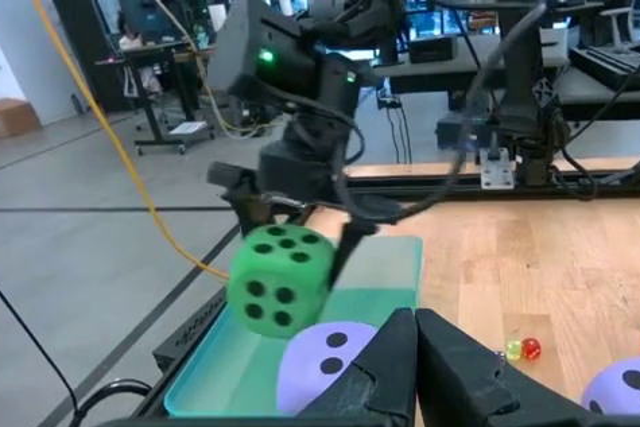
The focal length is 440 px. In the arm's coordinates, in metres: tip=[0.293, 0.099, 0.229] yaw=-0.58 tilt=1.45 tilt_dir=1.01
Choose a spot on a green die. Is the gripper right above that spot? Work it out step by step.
Green die: at (282, 278)
Going straight down, the gripper lands: below the image
Gap right in the image ≈ -0.103 m
Gap up in the image ≈ 0.227 m
Image right, in the arm's axes = (cos(yaw), sin(yaw)) = (cos(-0.58), sin(-0.58)) = (0.836, -0.548)
Image up, in the arm's axes = (-sin(yaw), cos(yaw)) = (0.548, 0.836)
Move = gap right · image right + gap up · image up = -0.103 · (0.836, -0.548) + 0.227 · (0.548, 0.836) = (0.038, 0.246) m
New position = tip + move = (0.293, 0.099) + (0.038, 0.246) = (0.331, 0.345) m
Distance to move = √(0.038² + 0.246²) = 0.249 m
Lined up (within 0.02 m)? 0.249 ≥ 0.02, so no
